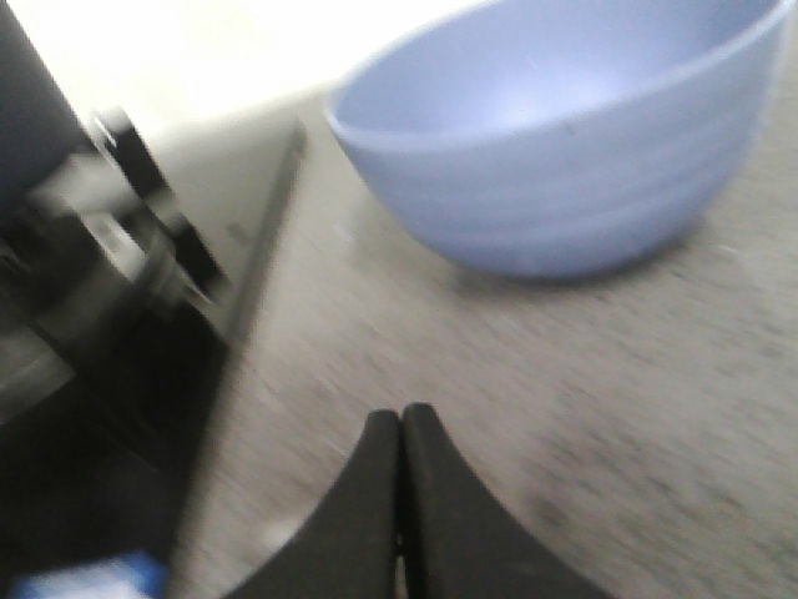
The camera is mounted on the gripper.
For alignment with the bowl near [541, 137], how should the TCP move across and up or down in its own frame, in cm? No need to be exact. To center the bowl near [541, 137] on the tool axis, the gripper moves 3 cm right and 5 cm up.
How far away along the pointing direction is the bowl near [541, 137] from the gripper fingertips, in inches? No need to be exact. Along the gripper's pointing direction, the bowl near [541, 137] lies ahead of the fingertips by 2 in.
